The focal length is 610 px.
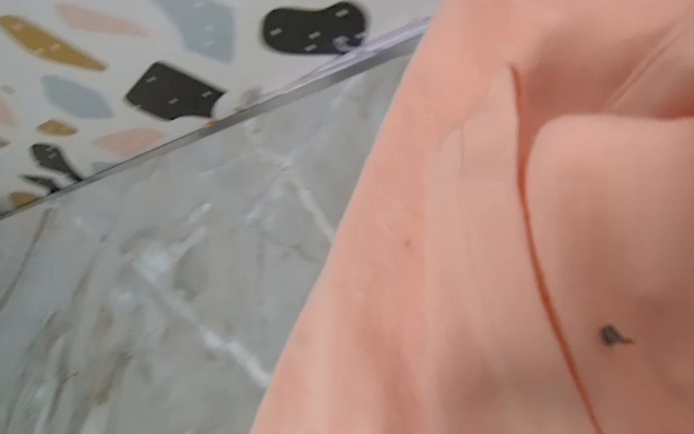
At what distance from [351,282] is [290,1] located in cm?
10.6

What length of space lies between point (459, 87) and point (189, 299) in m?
0.136

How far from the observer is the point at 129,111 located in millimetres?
326

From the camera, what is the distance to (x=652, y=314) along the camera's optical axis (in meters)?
0.095

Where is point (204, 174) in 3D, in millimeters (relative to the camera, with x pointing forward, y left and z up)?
(256, 54, 15)

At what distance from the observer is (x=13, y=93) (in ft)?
1.094

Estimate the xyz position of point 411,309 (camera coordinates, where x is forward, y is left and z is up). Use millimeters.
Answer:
(145, -16, -21)

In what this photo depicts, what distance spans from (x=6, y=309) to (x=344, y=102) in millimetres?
296

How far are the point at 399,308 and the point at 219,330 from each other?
86 millimetres

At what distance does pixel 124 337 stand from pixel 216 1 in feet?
0.431

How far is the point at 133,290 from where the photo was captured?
0.899ft

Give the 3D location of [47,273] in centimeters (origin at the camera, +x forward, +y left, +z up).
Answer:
(36.5, 16.0, -3.1)

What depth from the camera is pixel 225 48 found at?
25.4cm

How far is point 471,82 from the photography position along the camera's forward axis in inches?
5.60

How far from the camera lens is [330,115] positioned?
200mm

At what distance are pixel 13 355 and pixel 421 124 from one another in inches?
12.10

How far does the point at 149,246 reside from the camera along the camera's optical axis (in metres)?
0.274

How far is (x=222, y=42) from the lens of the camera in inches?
9.88
